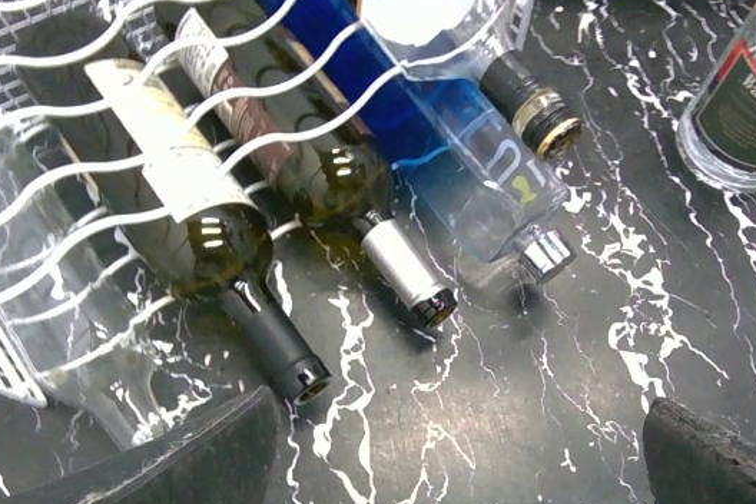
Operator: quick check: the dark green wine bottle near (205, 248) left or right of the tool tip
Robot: left
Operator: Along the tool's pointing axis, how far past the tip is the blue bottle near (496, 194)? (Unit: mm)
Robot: 231
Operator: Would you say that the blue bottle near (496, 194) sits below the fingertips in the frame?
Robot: no
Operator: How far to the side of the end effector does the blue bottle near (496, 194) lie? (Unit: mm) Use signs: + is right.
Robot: +21
